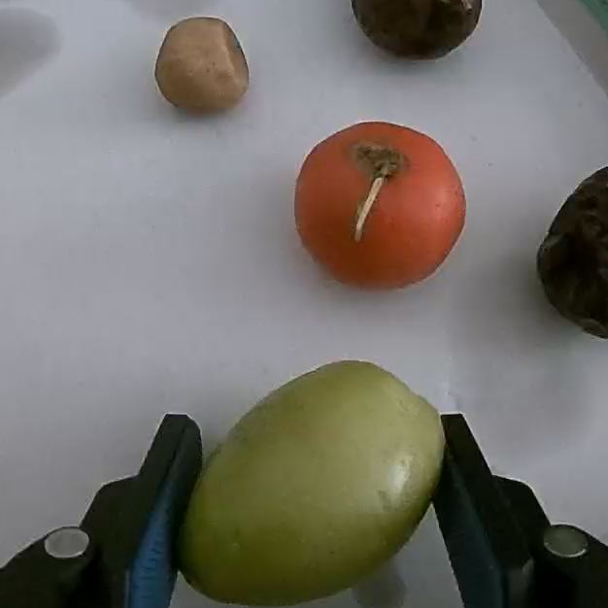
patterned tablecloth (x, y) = patterned tablecloth not visible
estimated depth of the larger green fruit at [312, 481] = 8.6 cm
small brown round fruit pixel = [202, 65]
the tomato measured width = 3.5 cm
